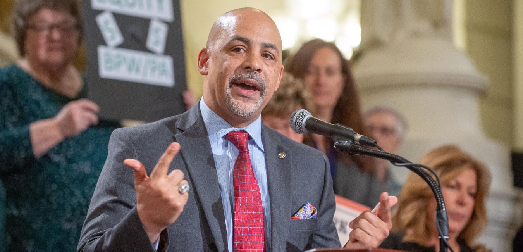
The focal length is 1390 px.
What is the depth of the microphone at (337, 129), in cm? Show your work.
Opposite edges: (289, 125), (375, 141)
True span across the line of sight ≈ 24.9 cm
Span in pixels = √((375 - 289)² + (141 - 125)²) = 87 px
Distance = focal length · true span / span in pixels = 1390 · 24.9 / 87 = 397.8 cm
